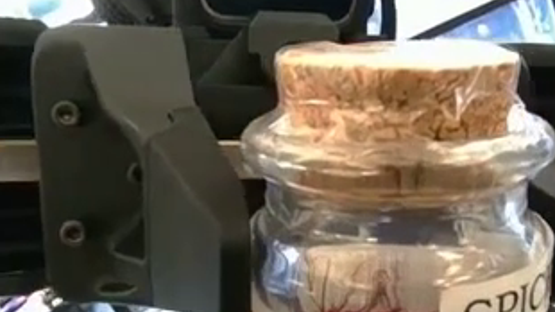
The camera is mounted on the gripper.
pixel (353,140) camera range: 2.5 inches.
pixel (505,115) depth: 2.6 inches.
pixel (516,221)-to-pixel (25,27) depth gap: 2.5 inches.
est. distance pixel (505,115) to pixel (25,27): 4.2 inches.
